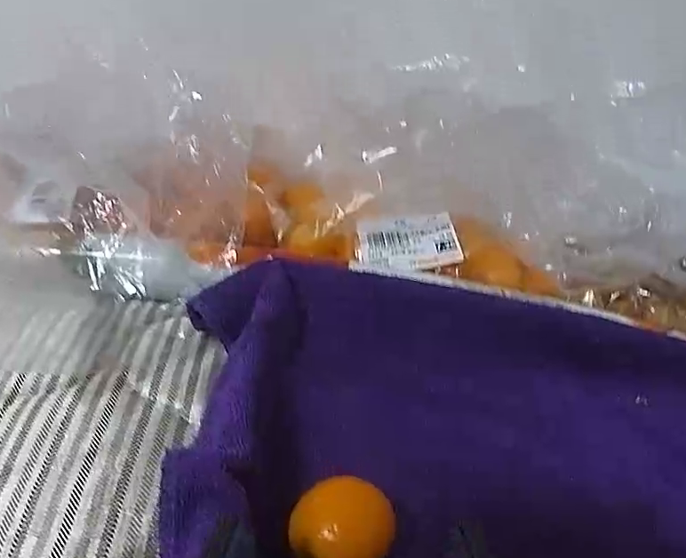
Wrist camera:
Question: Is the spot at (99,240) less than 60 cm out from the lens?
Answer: yep

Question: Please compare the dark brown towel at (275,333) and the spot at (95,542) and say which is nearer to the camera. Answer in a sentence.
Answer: This image doesn't seem to have a dark brown towel in it.

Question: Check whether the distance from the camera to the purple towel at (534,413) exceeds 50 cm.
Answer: nope

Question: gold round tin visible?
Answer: nope

